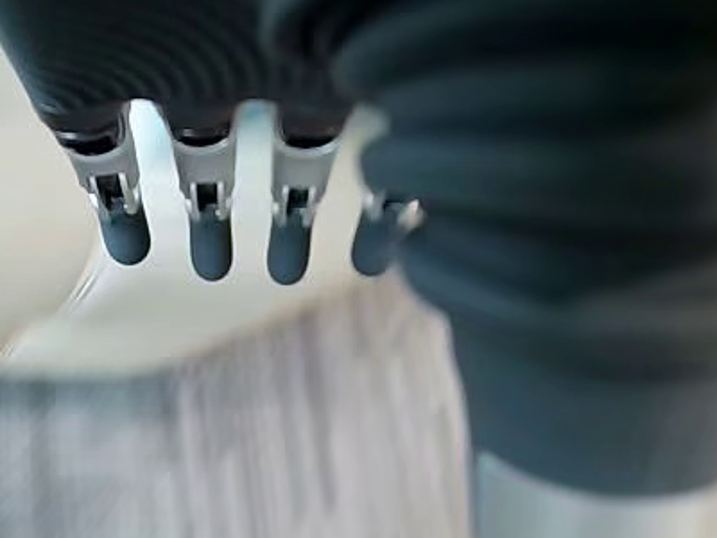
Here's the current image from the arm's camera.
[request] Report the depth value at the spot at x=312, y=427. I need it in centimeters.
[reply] 83.9 centimeters
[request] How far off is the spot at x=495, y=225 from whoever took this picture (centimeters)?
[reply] 6.7 centimeters
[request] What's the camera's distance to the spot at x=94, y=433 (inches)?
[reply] 24.6 inches
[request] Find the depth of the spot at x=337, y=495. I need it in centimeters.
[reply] 83.0 centimeters
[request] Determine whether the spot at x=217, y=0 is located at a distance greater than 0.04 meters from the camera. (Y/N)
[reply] Y
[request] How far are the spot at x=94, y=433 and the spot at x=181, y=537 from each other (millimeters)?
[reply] 173 millimeters
